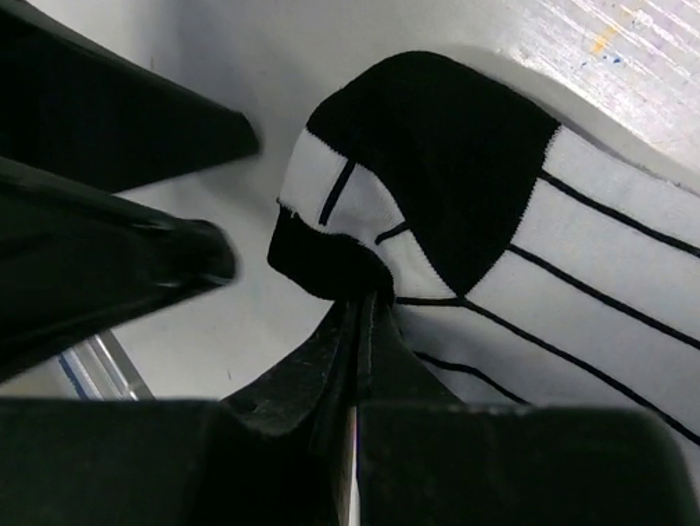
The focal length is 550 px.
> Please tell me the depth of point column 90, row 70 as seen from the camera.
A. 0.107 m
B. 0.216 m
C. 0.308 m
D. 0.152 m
D.
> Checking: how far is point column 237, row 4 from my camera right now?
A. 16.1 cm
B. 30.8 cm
A.
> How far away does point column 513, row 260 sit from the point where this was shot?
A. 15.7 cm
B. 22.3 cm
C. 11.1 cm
C.
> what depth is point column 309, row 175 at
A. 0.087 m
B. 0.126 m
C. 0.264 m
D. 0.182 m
B.
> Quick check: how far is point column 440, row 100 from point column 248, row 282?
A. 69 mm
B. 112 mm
B.
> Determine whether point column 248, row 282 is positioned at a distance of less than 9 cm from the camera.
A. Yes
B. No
B.
